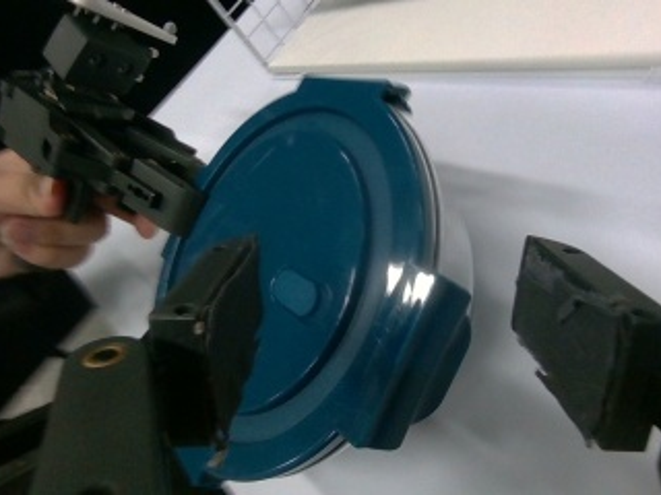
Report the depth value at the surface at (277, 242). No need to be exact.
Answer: 17 centimeters.
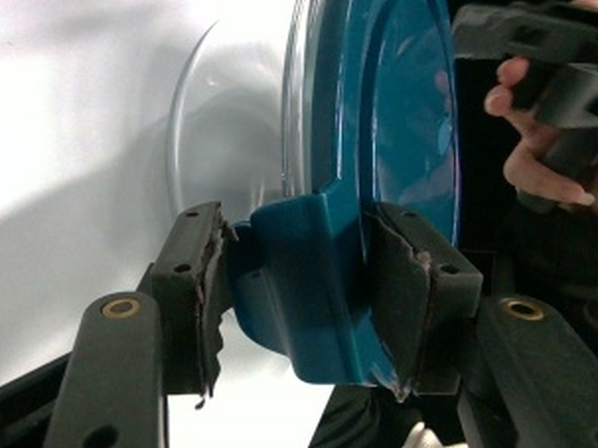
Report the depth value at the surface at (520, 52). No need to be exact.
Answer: 24 centimeters.
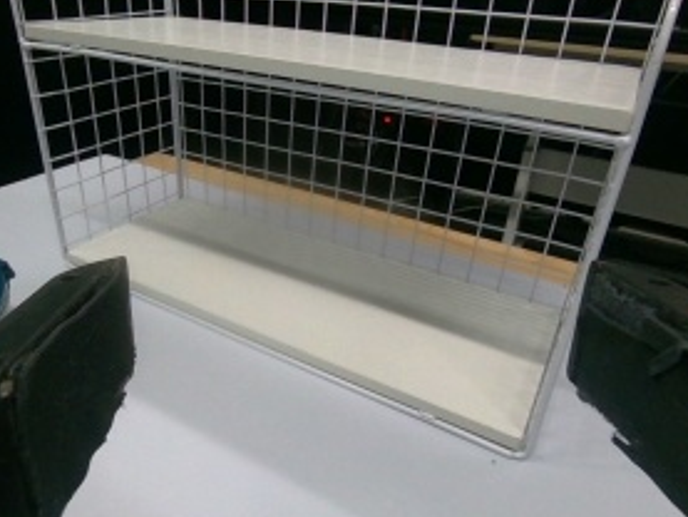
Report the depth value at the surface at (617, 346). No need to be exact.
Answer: 8 centimeters.
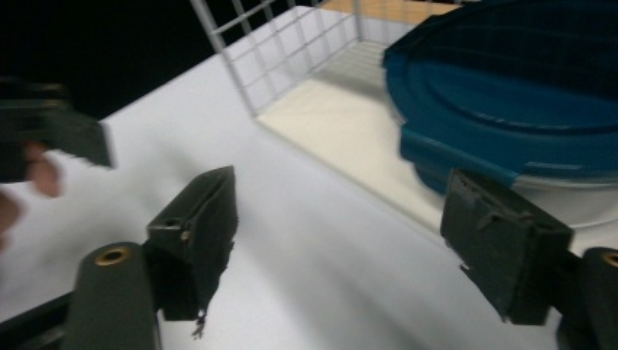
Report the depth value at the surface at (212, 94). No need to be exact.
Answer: 38 centimeters.
